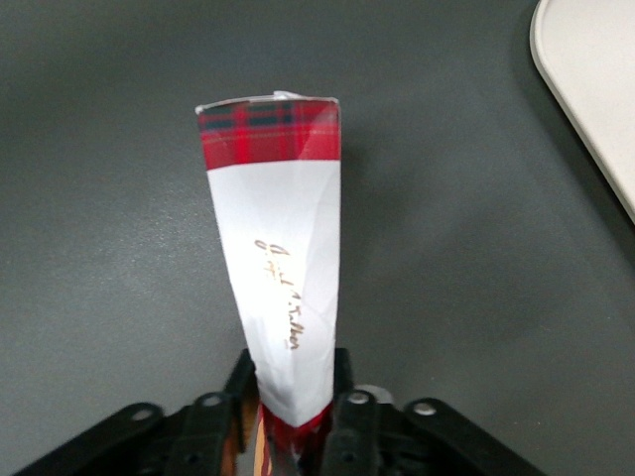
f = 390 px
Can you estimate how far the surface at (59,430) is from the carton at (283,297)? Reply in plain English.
A straight line from the carton at (283,297) to the surface at (59,430) would be 19.7cm long.
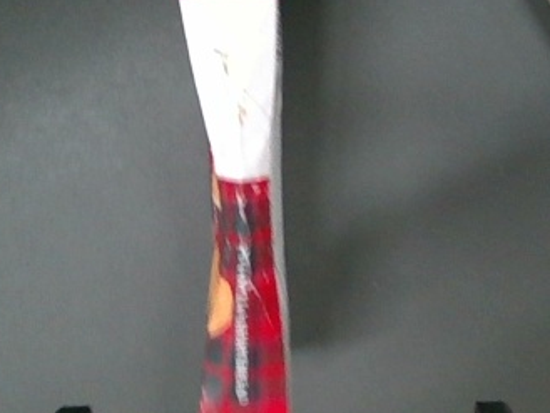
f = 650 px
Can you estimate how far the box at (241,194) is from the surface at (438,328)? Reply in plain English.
A straight line from the surface at (438,328) to the box at (241,194) would be 18.0cm long.
